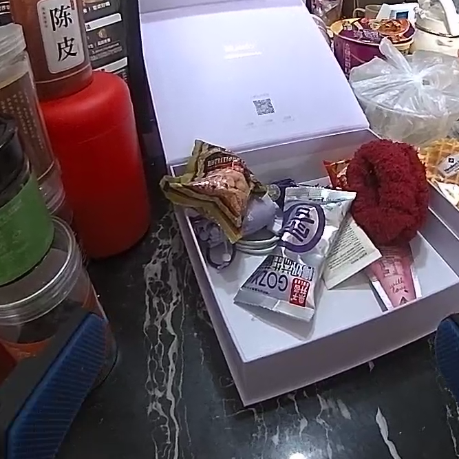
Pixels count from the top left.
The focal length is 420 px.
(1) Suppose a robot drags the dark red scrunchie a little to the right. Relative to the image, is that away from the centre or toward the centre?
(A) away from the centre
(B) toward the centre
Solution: (A)
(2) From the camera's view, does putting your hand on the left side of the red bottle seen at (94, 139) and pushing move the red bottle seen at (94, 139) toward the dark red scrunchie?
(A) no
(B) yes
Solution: (B)
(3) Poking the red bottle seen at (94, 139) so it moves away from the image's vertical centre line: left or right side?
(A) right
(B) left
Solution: (A)
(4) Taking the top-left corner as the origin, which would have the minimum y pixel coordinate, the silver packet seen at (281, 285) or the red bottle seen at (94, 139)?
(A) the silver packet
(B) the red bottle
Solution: (B)
